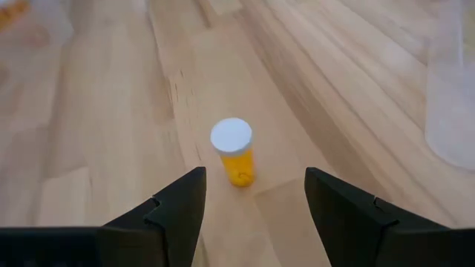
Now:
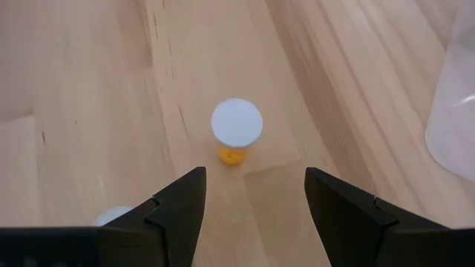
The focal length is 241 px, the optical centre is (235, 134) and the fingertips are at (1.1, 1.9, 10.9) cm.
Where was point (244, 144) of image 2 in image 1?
[239, 150]
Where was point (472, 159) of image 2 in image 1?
out of view
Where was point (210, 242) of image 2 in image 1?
[226, 258]
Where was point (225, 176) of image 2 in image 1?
[237, 197]
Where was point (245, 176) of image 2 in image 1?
[255, 196]
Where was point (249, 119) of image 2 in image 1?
[241, 130]
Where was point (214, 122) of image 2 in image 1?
[214, 138]
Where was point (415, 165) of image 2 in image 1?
[424, 168]
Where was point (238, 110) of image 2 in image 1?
[233, 126]
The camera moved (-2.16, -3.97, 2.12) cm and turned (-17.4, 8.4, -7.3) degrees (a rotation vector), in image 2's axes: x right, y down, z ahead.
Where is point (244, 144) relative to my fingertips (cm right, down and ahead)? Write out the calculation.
Match in image 1: (239, 150)
Lens distortion: small
With the camera's turn undone = (239, 150) rotated by (17.4, -8.4, 7.3) degrees = (206, 74)
Disparity in y = 74 - 144 = -70 px
Pixels from centre = 74 - 134 = -60 px
Depth = (focal length · move down - pixels from centre · move ahead) / disparity = (241 · (-3.97) - (-60) · 2.12) / (-70) = (-956.77 - (-127.2)) / (-70) = -829.57 / (-70) = 11.9 cm
Right of the camera = (x - centre x) · depth / focal length = (244 - 235) · 11.9 / 241 = 0.4 cm
Down from the camera = (y - centre y) · depth / focal length = (144 - 134) · 11.9 / 241 = 0.5 cm
Offset = (right, down, depth) - fingertips = (0.4, 0.5, 11.9) - (1.1, 1.9, 10.9) = (-0.7, -1.4, 1.0) cm
Between the fingers? maybe
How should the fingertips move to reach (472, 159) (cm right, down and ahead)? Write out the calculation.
Match in image 1: out of view, so can't triangulate
Depth ≈ 18.6 cm
Right of the camera ≈ 18.5 cm
Down from the camera ≈ 2.0 cm
Offset = (right, down, depth) - fingertips = (18.5, 2.0, 18.6) - (1.1, 1.9, 10.9) = (17.4, 0.1, 7.7) cm
Between the fingers? no
